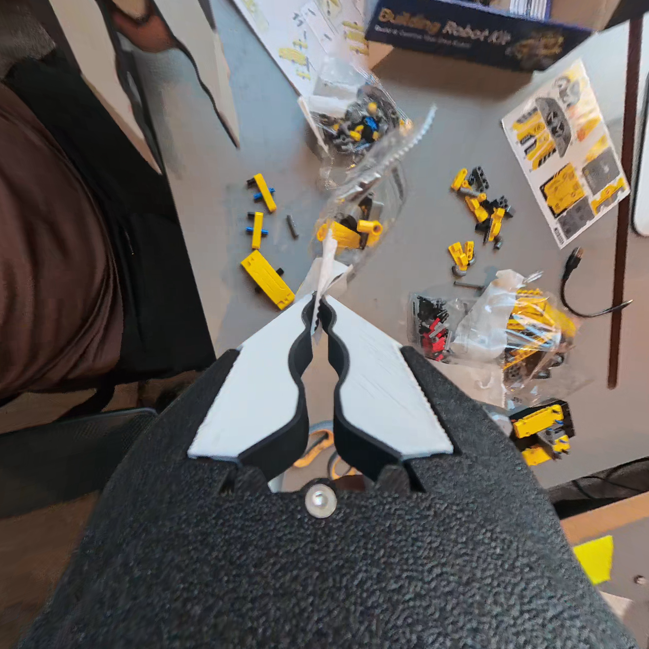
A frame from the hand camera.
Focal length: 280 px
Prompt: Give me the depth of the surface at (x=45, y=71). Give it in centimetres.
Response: It's roughly 34 centimetres from the lens.

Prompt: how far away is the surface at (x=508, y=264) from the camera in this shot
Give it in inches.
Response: The surface at (x=508, y=264) sits about 15 inches away.

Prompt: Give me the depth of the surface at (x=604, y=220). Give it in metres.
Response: 0.39 metres.

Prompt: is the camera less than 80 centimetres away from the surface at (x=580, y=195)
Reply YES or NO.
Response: YES

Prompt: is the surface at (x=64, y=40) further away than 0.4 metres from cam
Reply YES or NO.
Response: NO

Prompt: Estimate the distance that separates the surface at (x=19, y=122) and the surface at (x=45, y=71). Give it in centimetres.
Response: Just about 9 centimetres.

